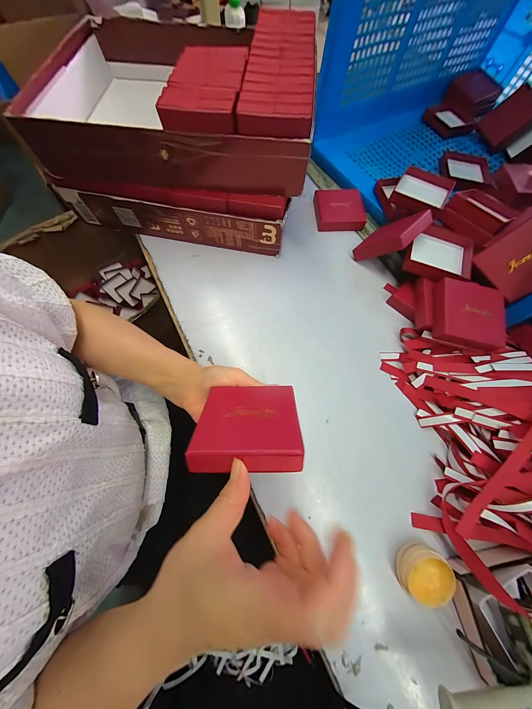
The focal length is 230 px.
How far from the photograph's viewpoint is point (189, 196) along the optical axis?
35.8 centimetres

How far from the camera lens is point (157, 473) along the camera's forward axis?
0.31 metres

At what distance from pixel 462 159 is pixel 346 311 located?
1.573ft

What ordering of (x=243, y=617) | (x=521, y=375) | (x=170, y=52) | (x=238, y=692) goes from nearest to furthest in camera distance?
(x=243, y=617)
(x=521, y=375)
(x=170, y=52)
(x=238, y=692)

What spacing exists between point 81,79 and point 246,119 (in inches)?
16.47

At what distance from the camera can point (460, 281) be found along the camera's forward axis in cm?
33.1

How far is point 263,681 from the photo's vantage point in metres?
0.59

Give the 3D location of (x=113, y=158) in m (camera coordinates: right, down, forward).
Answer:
(-0.219, -0.282, 0.326)

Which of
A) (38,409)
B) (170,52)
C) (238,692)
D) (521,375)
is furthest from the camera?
(238,692)

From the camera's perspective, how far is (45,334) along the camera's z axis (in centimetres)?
21.2

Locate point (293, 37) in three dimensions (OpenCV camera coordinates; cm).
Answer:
(4.1, -46.6, 33.3)

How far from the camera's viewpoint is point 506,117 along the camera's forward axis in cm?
50.4

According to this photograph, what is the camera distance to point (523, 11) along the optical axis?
1.624 ft

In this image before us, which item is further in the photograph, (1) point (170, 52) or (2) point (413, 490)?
(1) point (170, 52)

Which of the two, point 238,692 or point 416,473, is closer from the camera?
point 416,473

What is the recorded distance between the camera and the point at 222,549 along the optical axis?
0.14m

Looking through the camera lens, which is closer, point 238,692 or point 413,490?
point 413,490

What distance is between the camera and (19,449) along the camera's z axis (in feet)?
0.50

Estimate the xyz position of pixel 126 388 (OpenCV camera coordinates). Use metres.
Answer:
(-0.232, 0.057, 0.378)

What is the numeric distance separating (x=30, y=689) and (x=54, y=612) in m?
0.06

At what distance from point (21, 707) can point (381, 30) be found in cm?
93.5

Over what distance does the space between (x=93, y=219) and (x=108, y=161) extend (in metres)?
0.15

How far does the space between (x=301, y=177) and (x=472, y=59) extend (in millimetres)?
652
